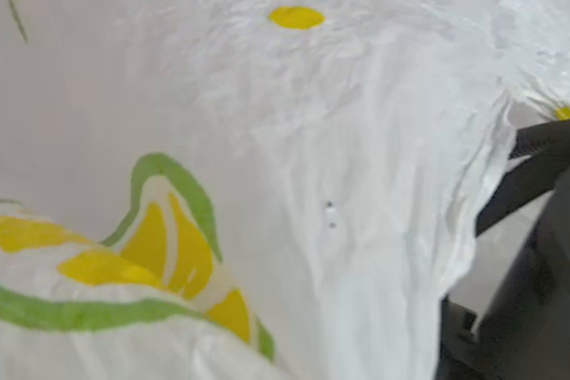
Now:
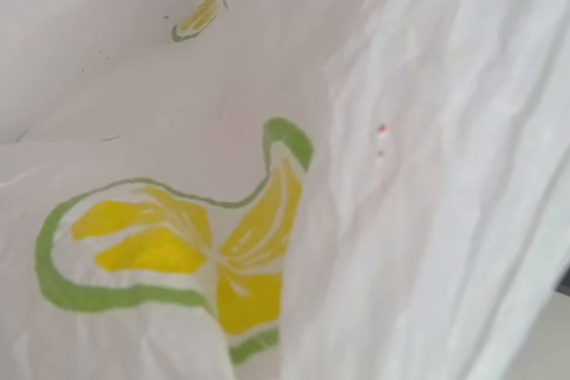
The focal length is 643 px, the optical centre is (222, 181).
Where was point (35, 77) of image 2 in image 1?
out of view
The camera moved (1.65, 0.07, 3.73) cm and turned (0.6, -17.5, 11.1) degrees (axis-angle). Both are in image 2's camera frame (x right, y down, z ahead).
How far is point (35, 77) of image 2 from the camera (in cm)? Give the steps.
Same point in image 1: out of view, so can't triangulate
Depth ~ 41.0 cm
